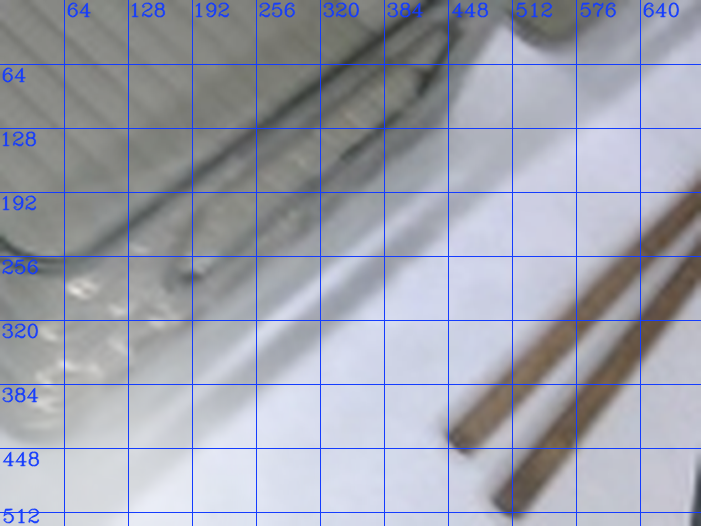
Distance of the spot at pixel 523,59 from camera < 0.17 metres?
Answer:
nope
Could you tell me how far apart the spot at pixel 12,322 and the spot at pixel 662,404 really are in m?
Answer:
0.164 metres
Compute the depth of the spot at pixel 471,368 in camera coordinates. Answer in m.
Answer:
0.272 metres
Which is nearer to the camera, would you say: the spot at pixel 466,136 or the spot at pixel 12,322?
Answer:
the spot at pixel 12,322
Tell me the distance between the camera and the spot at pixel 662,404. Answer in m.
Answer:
0.281 metres
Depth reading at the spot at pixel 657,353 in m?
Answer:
0.289 metres
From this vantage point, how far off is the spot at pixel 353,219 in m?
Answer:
0.284 metres
